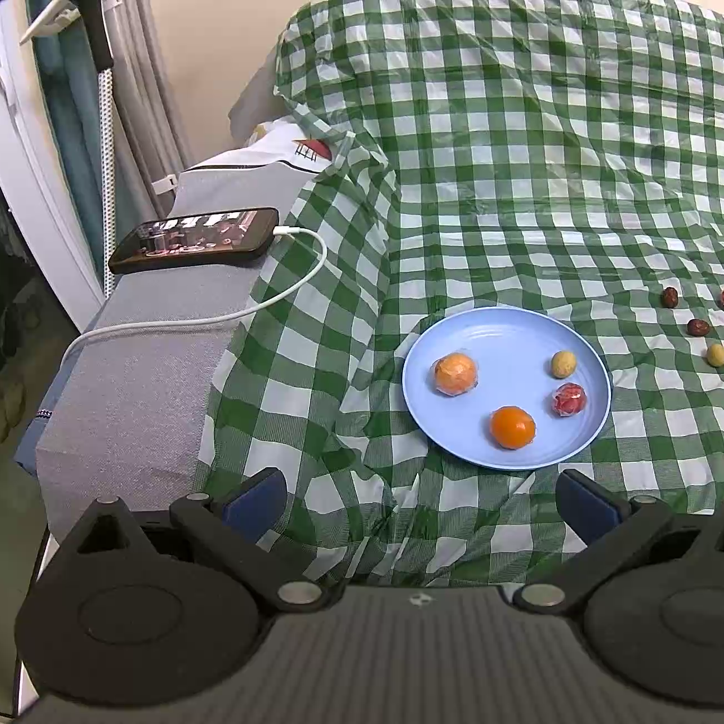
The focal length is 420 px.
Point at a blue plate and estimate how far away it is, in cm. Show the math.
Location: (512, 345)
Edges: (405, 361), (607, 415)
Size in pixels = √((607 − 405)² + (415 − 361)²) = 209 px
Physical size ≈ 20.1 cm
Depth = focal length × physical size / size in pixels = 420 × 20.1 / 209 = 40.4 cm
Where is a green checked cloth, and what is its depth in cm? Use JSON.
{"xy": [567, 159], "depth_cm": 59.6}
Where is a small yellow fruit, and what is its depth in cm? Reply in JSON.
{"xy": [564, 363], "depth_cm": 40.0}
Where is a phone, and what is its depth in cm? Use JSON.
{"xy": [224, 237], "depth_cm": 31.5}
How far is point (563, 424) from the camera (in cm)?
37.0
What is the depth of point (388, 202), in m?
0.60
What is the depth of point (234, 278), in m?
0.30
